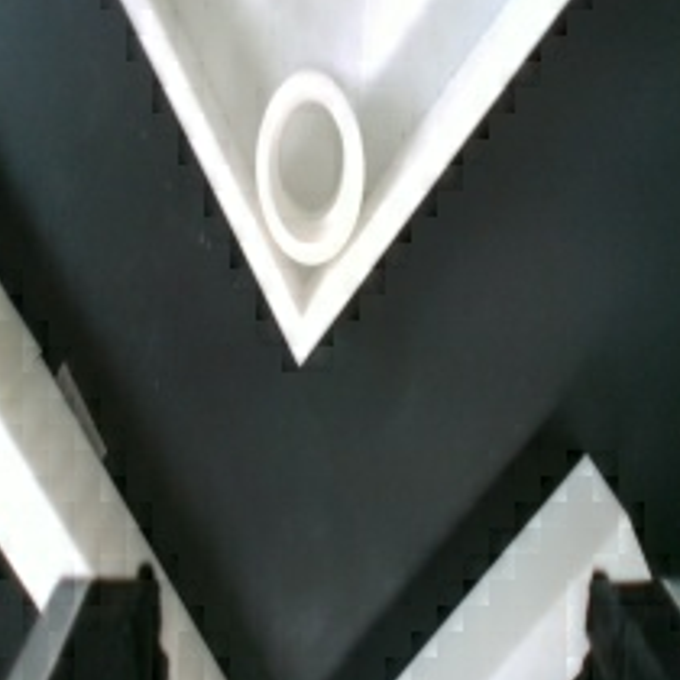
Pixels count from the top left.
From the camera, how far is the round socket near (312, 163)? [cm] The depth is 17.0 centimetres.
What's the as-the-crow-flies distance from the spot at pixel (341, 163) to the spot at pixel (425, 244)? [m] Straight line: 0.036 metres.
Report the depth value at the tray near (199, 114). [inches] Around 5.5 inches.
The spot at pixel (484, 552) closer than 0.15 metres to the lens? No
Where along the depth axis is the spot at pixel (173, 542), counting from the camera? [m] Looks like 0.200 metres.
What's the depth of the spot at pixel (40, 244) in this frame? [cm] Somewhere near 17.8 centimetres.
